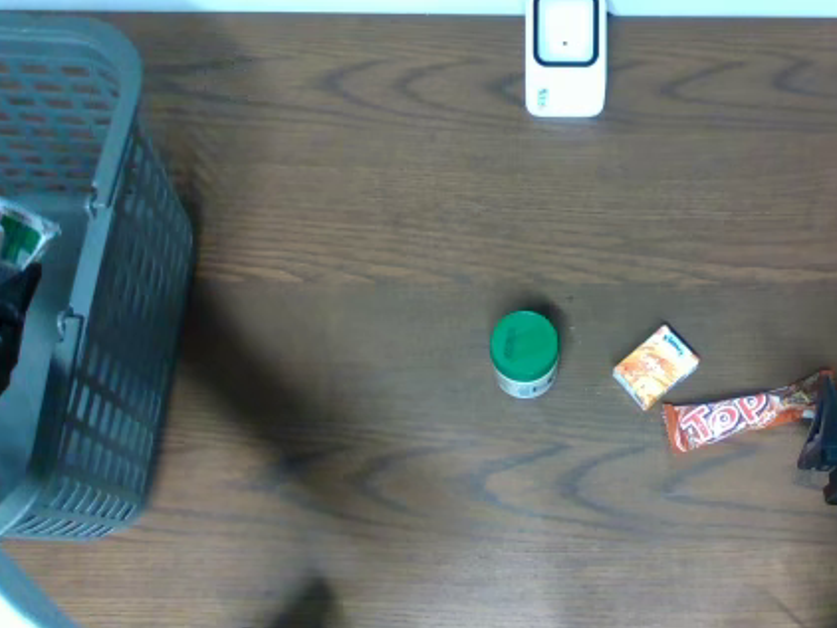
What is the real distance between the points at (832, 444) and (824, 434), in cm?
1.1
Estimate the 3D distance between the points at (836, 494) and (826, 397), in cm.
7.9
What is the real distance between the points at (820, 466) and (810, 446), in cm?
3.1
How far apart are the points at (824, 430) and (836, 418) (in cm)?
1.6
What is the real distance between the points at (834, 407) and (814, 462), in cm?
4.8
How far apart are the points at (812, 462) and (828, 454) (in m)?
0.027
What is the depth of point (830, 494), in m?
0.733
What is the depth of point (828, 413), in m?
0.722
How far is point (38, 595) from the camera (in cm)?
45.5
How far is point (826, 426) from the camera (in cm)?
71.1
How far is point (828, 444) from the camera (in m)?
0.698
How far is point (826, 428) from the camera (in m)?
0.709
